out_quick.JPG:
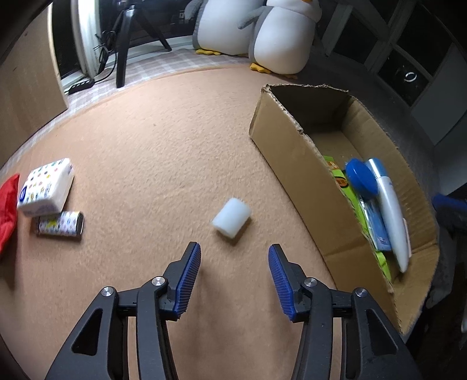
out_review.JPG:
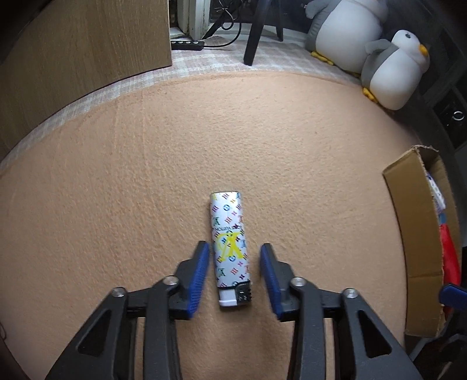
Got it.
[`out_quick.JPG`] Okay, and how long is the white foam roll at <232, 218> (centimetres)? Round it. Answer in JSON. {"result_cm": 3}
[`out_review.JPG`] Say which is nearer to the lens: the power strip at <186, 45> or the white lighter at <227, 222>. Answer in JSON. {"result": "white lighter"}
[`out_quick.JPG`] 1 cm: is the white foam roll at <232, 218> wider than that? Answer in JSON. {"result": true}
